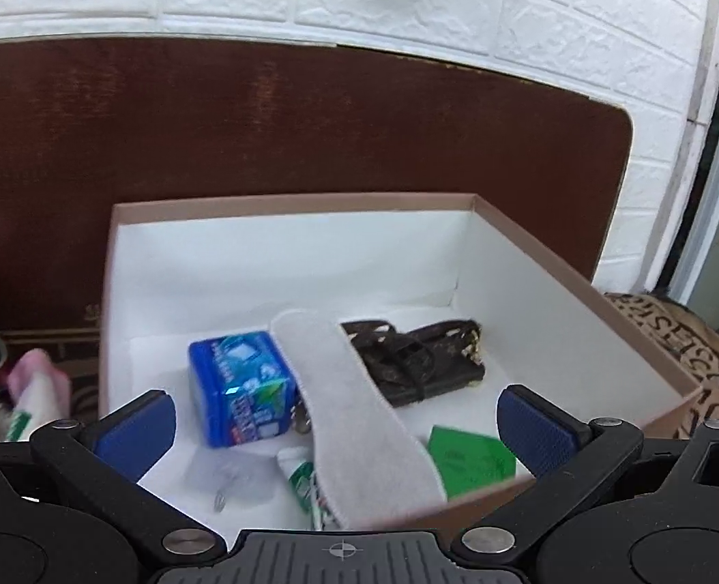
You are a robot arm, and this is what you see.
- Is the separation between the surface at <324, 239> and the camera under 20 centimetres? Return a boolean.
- false
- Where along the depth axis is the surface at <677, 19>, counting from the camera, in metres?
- 0.509 metres
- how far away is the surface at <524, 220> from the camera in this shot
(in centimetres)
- 48.9 centimetres
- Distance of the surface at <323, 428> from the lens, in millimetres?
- 304 millimetres
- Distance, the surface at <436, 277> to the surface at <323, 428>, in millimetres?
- 213 millimetres
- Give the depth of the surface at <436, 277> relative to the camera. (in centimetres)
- 46.9 centimetres
